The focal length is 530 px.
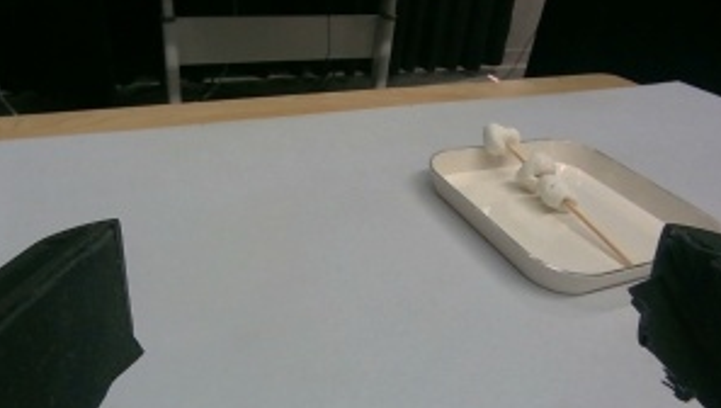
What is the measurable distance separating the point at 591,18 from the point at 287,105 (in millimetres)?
1099

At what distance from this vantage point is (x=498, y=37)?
2.631 meters

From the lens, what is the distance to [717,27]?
39.96 inches

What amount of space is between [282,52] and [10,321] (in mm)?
1833

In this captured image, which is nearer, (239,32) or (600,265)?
(600,265)

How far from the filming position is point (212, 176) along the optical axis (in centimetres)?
36.1

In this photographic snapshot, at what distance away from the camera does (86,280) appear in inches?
2.96

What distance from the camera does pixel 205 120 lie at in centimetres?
48.8

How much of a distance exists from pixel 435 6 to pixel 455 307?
233.1cm

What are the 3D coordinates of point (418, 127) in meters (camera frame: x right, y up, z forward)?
(0.051, 0.067, 0.471)

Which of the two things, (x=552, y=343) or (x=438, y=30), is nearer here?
(x=552, y=343)

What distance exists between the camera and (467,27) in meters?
2.546

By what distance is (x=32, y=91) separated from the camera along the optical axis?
1.603m

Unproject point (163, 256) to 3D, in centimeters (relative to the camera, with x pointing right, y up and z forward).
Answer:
(-10.8, -2.9, 28.3)

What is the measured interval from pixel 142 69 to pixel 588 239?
187.4cm

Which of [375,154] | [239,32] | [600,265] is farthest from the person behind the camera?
[239,32]

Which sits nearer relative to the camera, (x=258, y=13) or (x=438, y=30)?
(x=258, y=13)

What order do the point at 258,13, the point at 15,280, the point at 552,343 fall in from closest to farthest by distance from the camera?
the point at 15,280
the point at 552,343
the point at 258,13

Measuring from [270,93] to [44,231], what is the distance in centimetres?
194.9

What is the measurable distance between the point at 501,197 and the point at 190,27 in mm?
1510

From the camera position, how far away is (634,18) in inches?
47.55

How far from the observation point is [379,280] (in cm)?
28.6

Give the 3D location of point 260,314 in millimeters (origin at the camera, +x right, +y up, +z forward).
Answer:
(-49, -54, 253)
